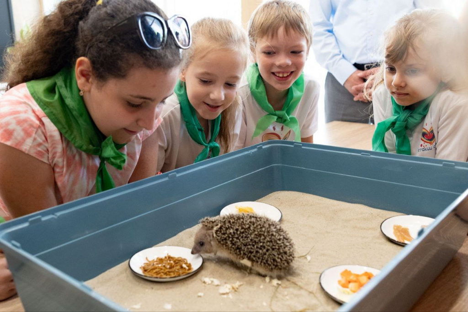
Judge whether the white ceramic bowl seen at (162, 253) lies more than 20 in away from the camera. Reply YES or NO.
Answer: YES
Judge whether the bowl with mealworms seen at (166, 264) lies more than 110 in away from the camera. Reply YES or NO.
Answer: NO
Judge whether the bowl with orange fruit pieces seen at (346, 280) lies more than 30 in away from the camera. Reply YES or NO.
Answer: YES
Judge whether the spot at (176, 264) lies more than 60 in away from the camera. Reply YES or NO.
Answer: NO
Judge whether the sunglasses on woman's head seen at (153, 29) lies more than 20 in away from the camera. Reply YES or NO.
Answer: YES
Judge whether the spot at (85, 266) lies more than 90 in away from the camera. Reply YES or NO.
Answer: NO
